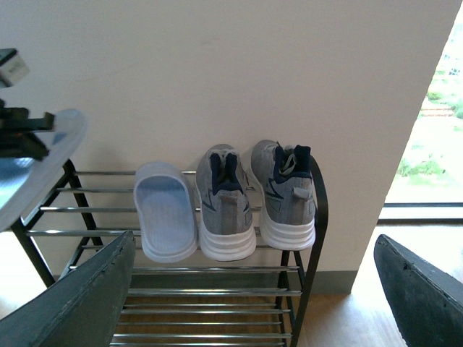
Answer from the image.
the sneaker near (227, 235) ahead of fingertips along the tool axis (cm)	23.7
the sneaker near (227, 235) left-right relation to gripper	left
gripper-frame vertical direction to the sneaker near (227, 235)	down
